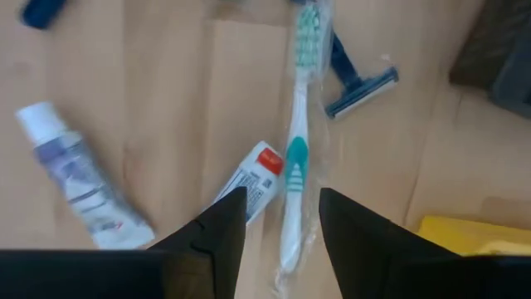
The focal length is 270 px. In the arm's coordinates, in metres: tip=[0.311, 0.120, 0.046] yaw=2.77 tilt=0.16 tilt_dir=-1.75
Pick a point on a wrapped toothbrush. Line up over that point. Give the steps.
Wrapped toothbrush: pixel (295, 162)
Where the gripper would land: (284, 167)
Offset right in the picture: about 0.006 m
Offset up in the picture: about 0.003 m
Picture right, in the arm's axes = (cos(yaw), sin(yaw)) = (cos(2.77), sin(2.77)) = (-0.932, 0.363)
Picture up, in the arm's axes = (-sin(yaw), cos(yaw)) = (-0.363, -0.932)
Move = offset right * picture right + offset up * picture up = 0.006 * (-0.932, 0.363) + 0.003 * (-0.363, -0.932) = (-0.007, -0.001) m
Goal = tip + move = (0.311, 0.120) + (-0.007, -0.001) = (0.304, 0.119) m
Distance to move = sqrt((-0.007)^2 + (-0.001)^2) = 0.007 m
Lined up already (within 0.02 m)? 0.007 < 0.02, so yes
